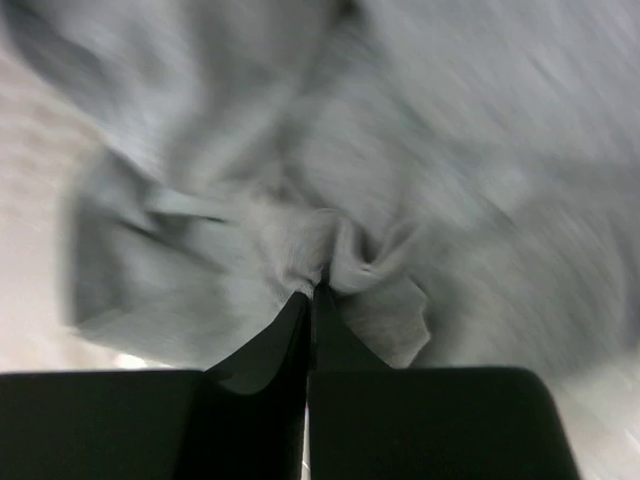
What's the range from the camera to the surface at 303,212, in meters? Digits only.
0.133
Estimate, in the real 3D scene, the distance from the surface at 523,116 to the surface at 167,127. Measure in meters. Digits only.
0.098
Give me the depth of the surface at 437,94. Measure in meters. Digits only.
0.106
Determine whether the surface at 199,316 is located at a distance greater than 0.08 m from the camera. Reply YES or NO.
YES
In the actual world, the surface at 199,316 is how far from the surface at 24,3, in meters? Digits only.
0.107
